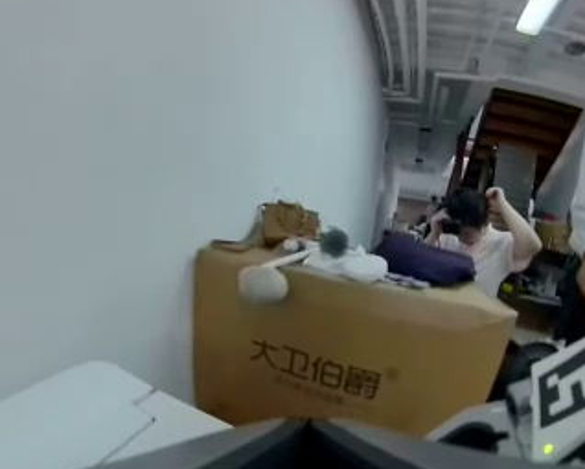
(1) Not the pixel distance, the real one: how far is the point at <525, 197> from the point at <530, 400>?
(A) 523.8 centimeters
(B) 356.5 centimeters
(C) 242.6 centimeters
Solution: (B)
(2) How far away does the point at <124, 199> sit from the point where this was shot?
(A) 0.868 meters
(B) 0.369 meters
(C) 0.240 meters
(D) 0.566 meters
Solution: (D)
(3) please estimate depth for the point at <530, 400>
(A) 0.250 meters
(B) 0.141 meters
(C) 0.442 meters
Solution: (B)
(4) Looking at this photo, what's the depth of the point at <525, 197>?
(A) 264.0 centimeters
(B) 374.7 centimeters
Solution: (A)
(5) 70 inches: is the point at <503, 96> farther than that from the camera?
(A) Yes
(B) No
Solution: (A)
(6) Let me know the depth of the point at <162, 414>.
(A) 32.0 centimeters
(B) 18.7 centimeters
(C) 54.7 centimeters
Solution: (A)
